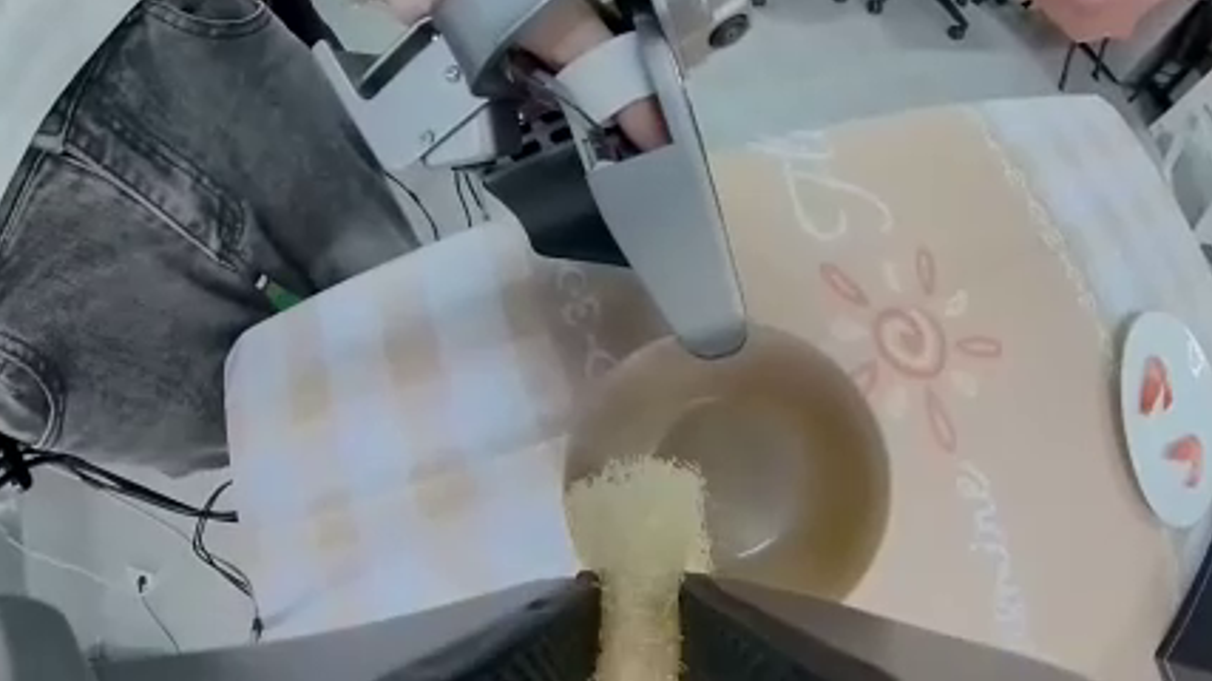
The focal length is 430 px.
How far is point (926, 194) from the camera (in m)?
0.231
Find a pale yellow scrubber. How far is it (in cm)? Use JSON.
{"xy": [637, 517], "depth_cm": 11.2}
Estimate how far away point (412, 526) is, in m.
0.195
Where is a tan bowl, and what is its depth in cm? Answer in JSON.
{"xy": [781, 435], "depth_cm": 17.9}
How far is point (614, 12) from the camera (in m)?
0.109
